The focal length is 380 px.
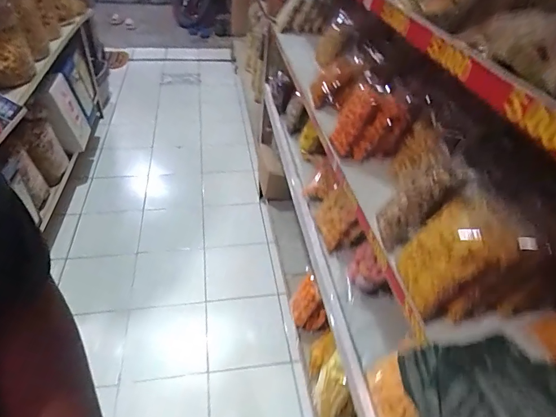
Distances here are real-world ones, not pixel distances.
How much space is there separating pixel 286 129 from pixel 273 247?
60.5cm

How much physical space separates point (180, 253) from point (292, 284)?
1.978 ft

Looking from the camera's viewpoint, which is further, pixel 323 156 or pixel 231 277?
pixel 231 277

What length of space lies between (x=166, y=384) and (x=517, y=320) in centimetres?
115.8

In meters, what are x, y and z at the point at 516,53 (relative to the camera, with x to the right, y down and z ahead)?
(0.231, -0.150, 0.369)

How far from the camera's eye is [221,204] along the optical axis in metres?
2.12

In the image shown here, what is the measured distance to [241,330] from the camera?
5.752ft

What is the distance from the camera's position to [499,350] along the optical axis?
468mm

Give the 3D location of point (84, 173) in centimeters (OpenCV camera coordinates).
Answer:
(-103.2, -18.5, 203.7)

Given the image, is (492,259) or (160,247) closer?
(492,259)

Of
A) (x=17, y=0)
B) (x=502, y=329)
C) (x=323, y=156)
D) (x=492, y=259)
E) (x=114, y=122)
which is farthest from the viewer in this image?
(x=114, y=122)

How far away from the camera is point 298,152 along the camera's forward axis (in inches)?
50.12

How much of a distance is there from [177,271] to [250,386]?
64.0 cm

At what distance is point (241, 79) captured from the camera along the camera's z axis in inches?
109.82

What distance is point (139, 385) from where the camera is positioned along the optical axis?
1300 mm

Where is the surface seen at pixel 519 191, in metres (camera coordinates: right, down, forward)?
(0.329, -0.023, 0.519)

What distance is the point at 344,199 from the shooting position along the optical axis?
915 mm

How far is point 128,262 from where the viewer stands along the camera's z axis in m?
1.77

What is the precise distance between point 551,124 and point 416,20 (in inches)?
10.06

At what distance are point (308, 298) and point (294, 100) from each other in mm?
663

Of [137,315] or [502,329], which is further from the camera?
[137,315]

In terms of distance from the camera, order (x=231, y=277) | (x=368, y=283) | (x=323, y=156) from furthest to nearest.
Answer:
(x=231, y=277) > (x=323, y=156) > (x=368, y=283)

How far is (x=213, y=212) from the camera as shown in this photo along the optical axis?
2.15 metres
